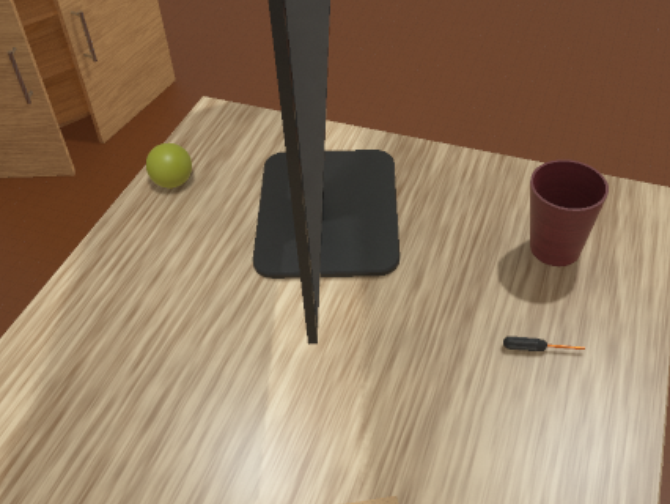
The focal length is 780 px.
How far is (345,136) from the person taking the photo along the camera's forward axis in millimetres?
1071

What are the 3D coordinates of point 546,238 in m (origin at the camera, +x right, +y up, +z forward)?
(0.234, 0.015, 0.857)

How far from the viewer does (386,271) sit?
885mm

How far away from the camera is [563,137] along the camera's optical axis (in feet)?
6.920

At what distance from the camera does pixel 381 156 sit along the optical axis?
1.022m

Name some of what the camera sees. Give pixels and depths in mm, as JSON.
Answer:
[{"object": "cup", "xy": [557, 224], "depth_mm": 830}, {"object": "monitor", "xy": [348, 172], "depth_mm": 1003}, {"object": "screwdriver", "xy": [532, 344], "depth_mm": 799}]

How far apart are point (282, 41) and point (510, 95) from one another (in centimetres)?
191.0

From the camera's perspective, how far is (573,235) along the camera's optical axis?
2.758ft

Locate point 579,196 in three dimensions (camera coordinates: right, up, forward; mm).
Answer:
(279, 64, 880)

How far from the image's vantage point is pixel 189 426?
768 millimetres

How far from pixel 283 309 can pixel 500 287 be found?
9.56 inches

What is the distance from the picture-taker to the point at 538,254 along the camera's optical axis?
88.8cm

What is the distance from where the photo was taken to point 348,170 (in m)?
1.005
